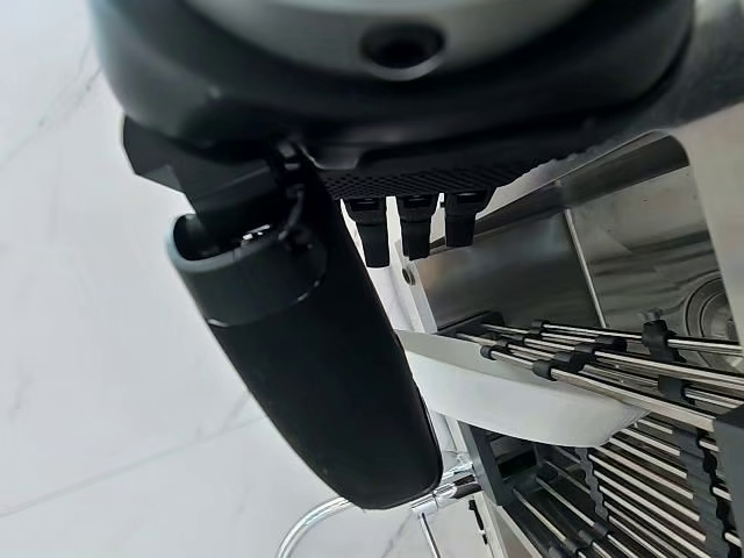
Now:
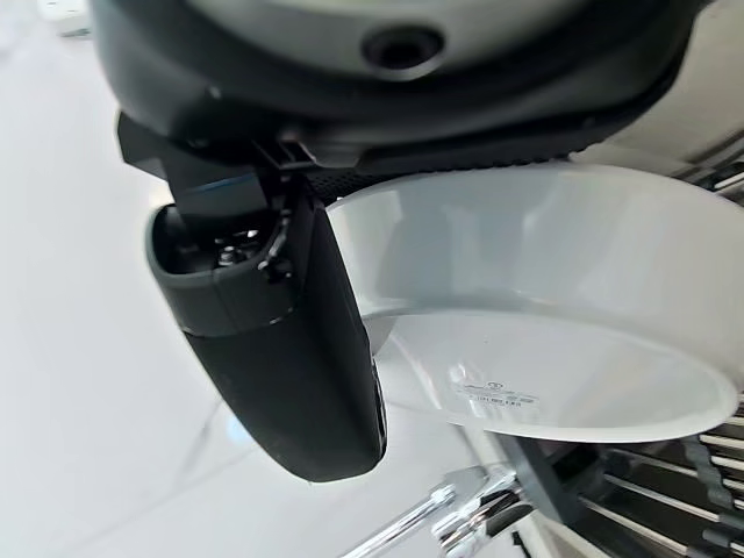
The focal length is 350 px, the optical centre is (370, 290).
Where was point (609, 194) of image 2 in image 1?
[496, 403]
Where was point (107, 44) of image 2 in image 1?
on the gripper
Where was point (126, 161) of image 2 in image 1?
on the gripper
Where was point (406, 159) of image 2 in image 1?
on the gripper
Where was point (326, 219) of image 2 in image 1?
on the gripper
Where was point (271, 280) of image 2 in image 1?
on the gripper
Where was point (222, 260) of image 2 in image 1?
on the gripper
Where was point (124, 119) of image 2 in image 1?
on the gripper
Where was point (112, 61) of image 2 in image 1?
on the gripper
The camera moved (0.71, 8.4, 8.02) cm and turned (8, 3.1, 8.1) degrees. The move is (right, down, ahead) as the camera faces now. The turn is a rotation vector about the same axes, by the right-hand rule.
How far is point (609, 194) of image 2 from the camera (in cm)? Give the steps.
Same point in image 1: (496, 403)
Lens distortion: small
Without the rotation = (496, 403) rotated by (-8, -3.1, -8.1) degrees = (500, 438)
Disparity in y = 438 − 194 = 244 px
Pixels from centre = 438 − 290 = 148 px
Depth = (focal length × move down − pixels from centre × move ahead) / disparity = (350 × 8.4 − 148 × 8.02) / 244 = (2940 − 1186.96) / 244 = 1753.04 / 244 = 7.2 cm
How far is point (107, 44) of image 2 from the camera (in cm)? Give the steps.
Same point in image 1: it moves with the camera, so can't triangulate
Estimated depth ≈ 4.2 cm
